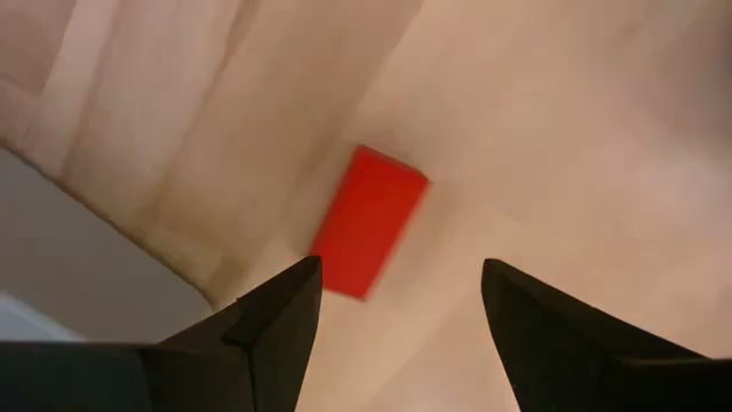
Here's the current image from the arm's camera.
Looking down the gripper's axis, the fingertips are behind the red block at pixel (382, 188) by 5 centimeters.
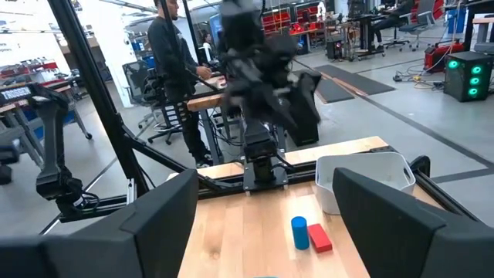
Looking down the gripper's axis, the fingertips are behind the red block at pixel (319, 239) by 29 centimeters.
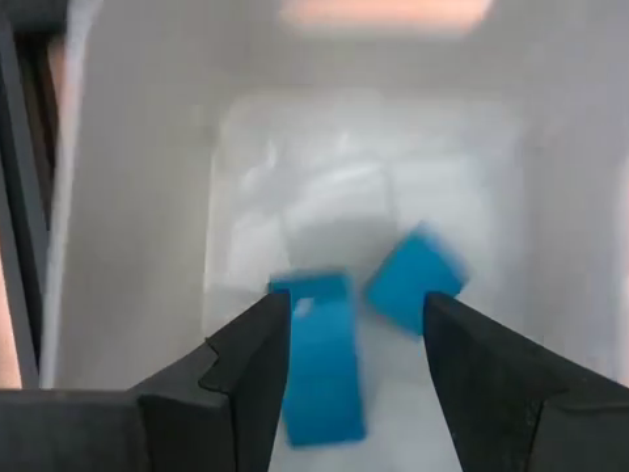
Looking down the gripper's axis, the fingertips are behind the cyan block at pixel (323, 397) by 2 centimeters.
